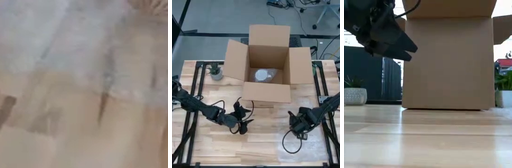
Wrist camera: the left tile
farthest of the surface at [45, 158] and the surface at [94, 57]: surface at [94, 57]
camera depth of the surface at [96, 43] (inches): 14.4
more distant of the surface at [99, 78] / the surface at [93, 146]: surface at [99, 78]
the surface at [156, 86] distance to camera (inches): 12.8
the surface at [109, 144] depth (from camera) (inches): 10.7
